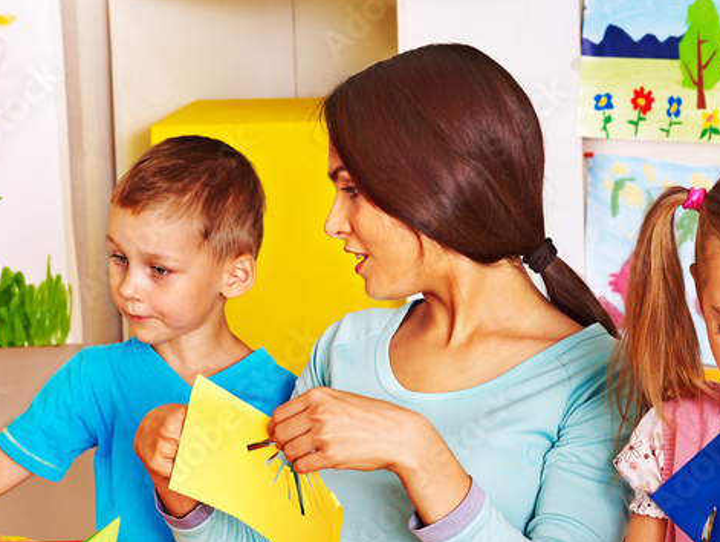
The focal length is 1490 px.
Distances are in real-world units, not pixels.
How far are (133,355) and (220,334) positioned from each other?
111 mm

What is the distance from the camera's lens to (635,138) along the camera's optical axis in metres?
2.62

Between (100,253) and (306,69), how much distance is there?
63 centimetres

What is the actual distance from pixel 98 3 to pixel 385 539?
5.34 feet

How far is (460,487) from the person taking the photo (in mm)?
1408

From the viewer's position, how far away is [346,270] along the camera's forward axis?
8.92ft

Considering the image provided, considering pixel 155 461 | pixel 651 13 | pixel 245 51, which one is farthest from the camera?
pixel 245 51

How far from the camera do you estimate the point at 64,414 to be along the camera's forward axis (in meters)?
1.80

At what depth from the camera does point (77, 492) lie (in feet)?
10.0

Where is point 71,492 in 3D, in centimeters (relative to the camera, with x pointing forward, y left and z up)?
(305, 60, -46)

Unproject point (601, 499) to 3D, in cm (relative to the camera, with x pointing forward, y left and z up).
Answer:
(157, -25, -24)

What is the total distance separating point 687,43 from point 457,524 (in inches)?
54.7

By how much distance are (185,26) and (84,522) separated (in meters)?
1.04

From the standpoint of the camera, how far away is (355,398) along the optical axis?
140 centimetres

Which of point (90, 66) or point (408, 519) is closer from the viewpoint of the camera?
point (408, 519)

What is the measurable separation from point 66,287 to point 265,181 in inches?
17.2

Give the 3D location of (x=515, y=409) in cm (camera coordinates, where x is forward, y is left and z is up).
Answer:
(160, -17, -15)

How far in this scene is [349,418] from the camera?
4.55 feet

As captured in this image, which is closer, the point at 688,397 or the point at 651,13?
the point at 688,397

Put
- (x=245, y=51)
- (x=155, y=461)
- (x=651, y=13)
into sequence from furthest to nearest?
(x=245, y=51) > (x=651, y=13) > (x=155, y=461)

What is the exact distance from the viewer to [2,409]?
297 cm

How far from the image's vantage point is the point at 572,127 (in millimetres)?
2659

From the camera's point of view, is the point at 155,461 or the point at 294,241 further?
the point at 294,241
